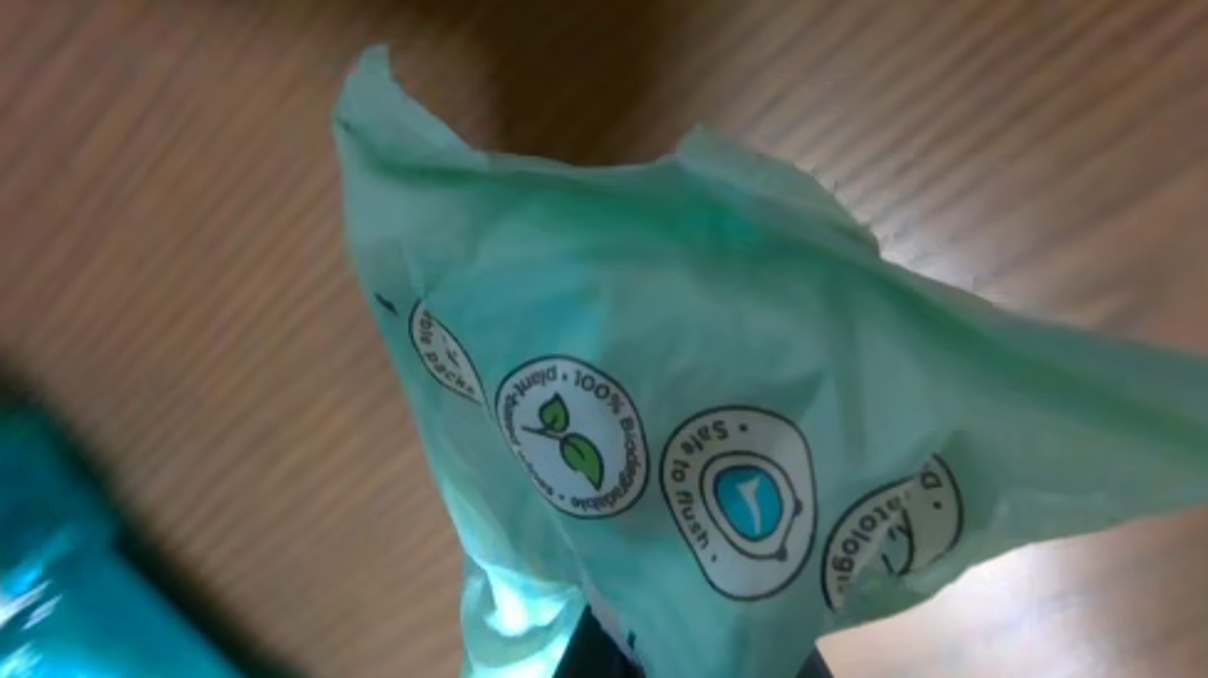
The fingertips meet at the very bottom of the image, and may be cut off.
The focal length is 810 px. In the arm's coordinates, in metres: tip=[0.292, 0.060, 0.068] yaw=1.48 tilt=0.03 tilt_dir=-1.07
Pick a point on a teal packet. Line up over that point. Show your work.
Teal packet: at (751, 431)
Going straight down, the gripper lands at: (678, 357)
Error right in the picture ≈ 0.008 m
Error up in the picture ≈ 0.036 m (measured parallel to the ground, though from here the point appears below the landing spot)
Picture right, in the arm's axes = (cos(yaw), sin(yaw)) = (cos(1.48), sin(1.48)) = (0.091, 0.996)
Picture up, in the arm's axes = (-sin(yaw), cos(yaw)) = (-0.996, 0.091)
Move = error right * picture right + error up * picture up = 0.008 * (0.091, 0.996) + 0.036 * (-0.996, 0.091) = (-0.035, 0.011) m
Target = tip + move = (0.292, 0.060) + (-0.035, 0.011) = (0.257, 0.071) m
Distance to move = sqrt((-0.035)^2 + 0.011^2) = 0.037 m
Already lined up (within 0.02 m)? 0.037 >= 0.02, so no
